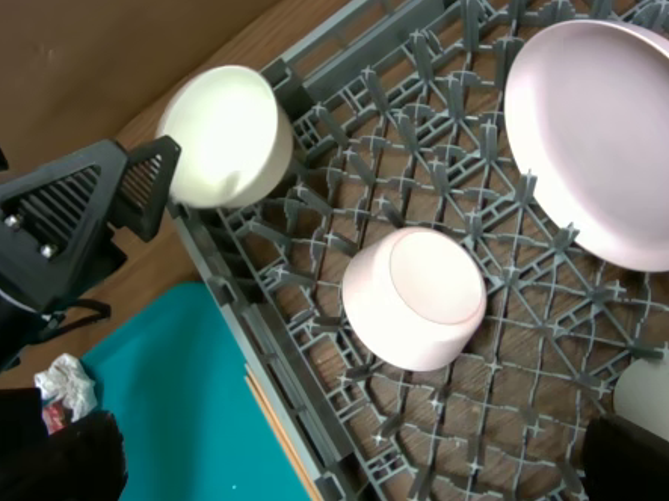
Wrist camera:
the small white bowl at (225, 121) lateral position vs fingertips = left: 108 mm
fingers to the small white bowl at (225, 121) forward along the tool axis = 344 mm
